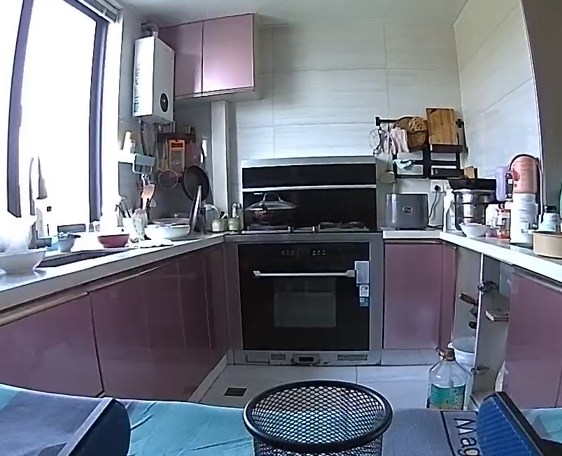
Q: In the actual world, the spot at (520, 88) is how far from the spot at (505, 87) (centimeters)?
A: Best guess: 21.0 cm.
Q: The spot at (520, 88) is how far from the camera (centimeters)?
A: Around 170.9 cm.
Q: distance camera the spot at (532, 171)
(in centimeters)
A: Its depth is about 156.2 cm.
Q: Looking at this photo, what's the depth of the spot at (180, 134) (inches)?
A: Depth: 116.0 in.
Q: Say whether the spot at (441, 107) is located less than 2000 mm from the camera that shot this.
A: no
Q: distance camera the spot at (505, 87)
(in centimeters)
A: The spot at (505, 87) sits about 190.4 cm away.
